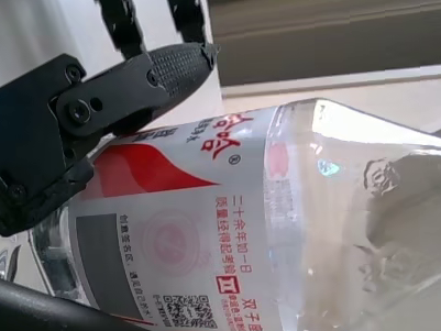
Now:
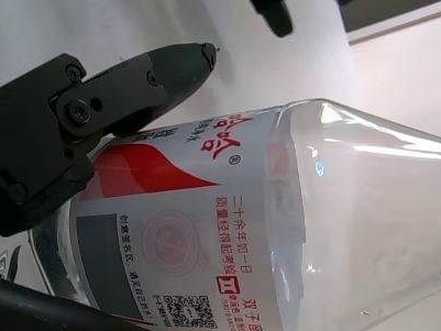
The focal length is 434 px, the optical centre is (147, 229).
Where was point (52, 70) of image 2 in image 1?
on the gripper
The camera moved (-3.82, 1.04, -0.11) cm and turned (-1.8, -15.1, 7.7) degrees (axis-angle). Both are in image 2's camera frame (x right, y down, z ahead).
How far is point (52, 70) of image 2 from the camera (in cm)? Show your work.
In image 1: it moves with the camera, so can't triangulate
Estimated depth ≈ 8.7 cm
